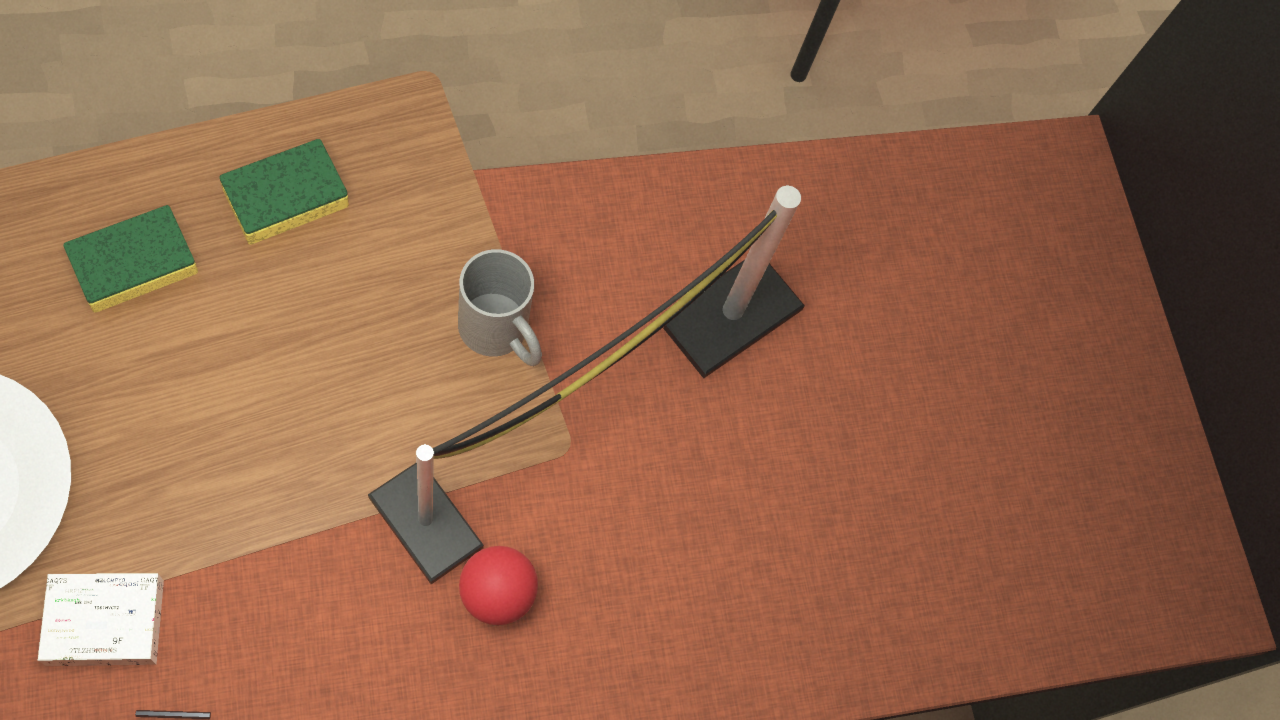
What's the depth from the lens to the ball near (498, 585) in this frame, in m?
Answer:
Its depth is about 1.16 meters.
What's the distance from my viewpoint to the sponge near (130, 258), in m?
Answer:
Around 1.26 meters.
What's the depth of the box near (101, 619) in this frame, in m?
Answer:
The box near (101, 619) sits about 1.14 meters away.
